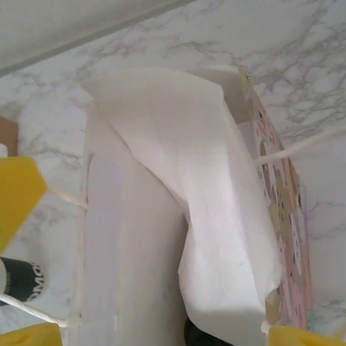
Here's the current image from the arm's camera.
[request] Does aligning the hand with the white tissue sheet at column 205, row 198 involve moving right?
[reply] Yes.
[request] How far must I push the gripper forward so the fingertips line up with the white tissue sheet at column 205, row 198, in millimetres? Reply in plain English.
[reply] The remaining forward travel before the fingers are even with the white tissue sheet at column 205, row 198 is 133 mm.
